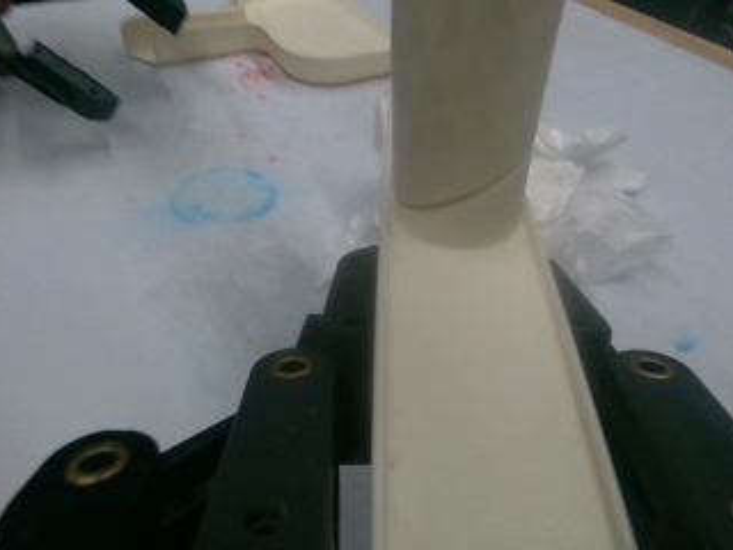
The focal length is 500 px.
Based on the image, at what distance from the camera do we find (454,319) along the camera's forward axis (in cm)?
8.2

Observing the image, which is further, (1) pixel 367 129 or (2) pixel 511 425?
(1) pixel 367 129

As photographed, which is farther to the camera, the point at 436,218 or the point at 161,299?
the point at 161,299

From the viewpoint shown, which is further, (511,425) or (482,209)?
(482,209)

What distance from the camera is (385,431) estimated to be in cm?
6.7

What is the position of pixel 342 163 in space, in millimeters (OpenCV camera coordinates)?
(-12, -58, 262)

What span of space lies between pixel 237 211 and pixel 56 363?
0.094 metres

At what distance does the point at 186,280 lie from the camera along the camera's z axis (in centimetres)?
20.4

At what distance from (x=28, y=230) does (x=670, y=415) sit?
0.821 ft

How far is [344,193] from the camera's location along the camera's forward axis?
245mm

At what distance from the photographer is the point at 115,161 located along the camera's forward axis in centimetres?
26.2

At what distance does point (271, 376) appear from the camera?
0.235 feet

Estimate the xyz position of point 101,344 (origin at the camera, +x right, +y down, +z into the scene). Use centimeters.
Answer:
(-9.3, 2.5, 18.3)

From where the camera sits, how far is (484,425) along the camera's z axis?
6.7cm

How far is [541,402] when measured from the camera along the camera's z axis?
0.225 ft

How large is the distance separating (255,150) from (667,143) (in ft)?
0.789

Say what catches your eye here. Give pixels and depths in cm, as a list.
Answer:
- crumpled white paper ball (587,207): 22.0 cm
- block (479,390): 7.1 cm
